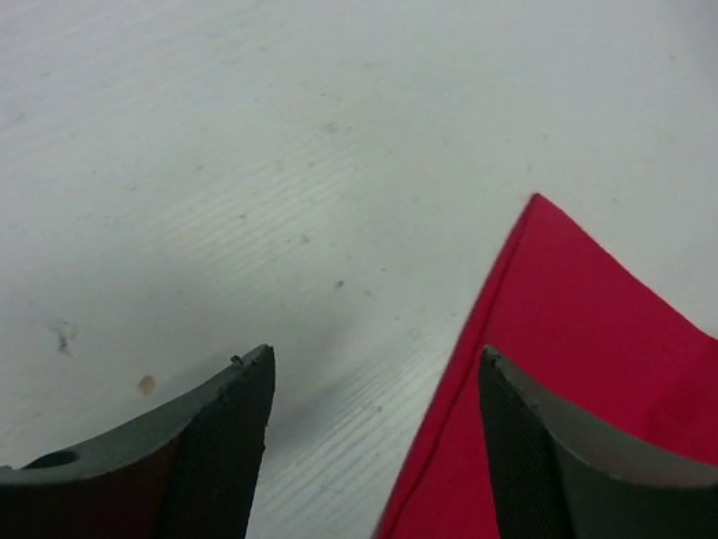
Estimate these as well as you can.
Fingertips to the red cloth at [561, 308], what's the distance? No need to be exact.
=> 110 mm
